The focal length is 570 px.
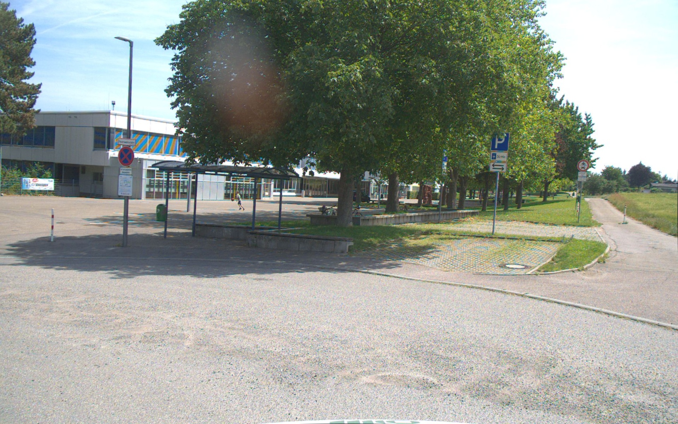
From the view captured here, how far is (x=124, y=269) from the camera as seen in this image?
43.8 feet

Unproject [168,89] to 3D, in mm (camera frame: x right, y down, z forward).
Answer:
(-6145, -3956, 19893)

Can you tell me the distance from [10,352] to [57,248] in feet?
40.4

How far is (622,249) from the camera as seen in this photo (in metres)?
17.6

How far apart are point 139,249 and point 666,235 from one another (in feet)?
68.0

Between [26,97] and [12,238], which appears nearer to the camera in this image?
[12,238]

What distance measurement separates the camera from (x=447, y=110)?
1427 cm

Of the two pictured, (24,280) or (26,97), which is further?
(26,97)

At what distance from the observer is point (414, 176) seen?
70.2 feet

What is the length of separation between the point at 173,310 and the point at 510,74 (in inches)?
447

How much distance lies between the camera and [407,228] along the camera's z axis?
2074 centimetres

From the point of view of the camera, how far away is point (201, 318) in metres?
7.91

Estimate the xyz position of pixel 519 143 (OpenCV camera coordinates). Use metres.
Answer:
(10.51, -3.71, 34.22)

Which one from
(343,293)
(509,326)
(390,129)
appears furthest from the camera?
(390,129)

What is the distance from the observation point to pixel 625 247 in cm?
1819

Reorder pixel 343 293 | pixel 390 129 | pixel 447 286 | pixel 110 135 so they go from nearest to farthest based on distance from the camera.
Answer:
pixel 343 293 < pixel 447 286 < pixel 390 129 < pixel 110 135

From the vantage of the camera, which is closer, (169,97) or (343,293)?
(343,293)

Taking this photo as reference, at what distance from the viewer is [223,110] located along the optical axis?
16007 millimetres

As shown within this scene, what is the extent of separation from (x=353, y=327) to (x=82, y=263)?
32.9 ft

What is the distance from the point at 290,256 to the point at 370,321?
7.95 m

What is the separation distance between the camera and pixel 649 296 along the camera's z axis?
9542 millimetres

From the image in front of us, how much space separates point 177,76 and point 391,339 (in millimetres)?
15507

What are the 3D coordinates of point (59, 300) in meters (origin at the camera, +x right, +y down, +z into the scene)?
(-4.65, 1.43, 9.28)
